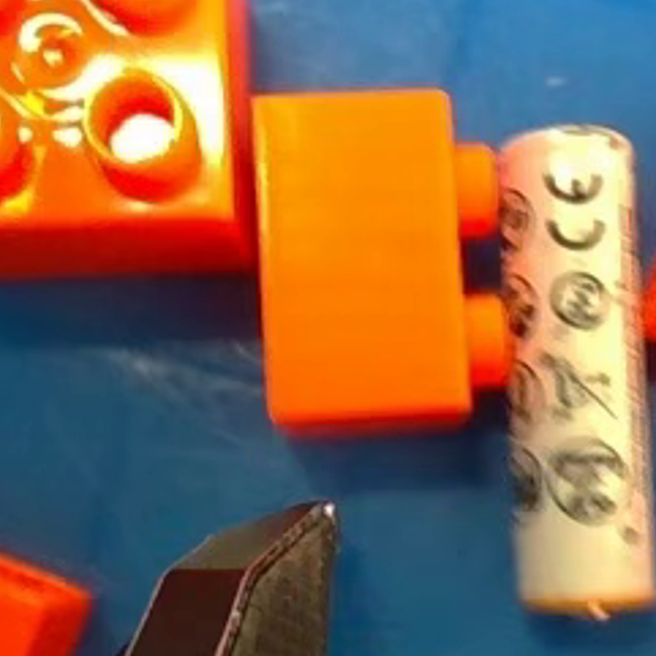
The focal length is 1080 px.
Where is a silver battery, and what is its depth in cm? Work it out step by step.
Location: (570, 208)
Edge pixels: (561, 126), (590, 612)
Size in the image = sqrt((590 - 561)**2 + (612 - 126)**2) = 487 px
True size ~ 4.8 cm
Distance = focal length * true size / size in the image = 1080 * 4.8 / 487 = 10.6 cm
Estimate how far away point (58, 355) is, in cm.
11.2
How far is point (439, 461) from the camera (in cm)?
11.5
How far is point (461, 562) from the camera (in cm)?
11.5
